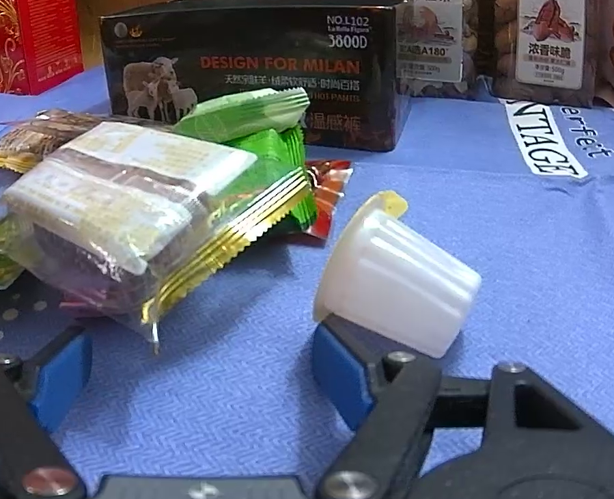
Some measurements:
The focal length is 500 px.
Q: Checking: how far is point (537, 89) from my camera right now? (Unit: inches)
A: ~14.9 inches
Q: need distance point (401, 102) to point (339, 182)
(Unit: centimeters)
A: ~10.2 centimeters
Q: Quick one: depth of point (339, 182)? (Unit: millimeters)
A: ~259 millimeters
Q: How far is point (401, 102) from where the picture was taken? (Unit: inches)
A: ~12.8 inches
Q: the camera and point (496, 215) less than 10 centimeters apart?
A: no
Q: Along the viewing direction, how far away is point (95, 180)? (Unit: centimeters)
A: ~16.3 centimeters
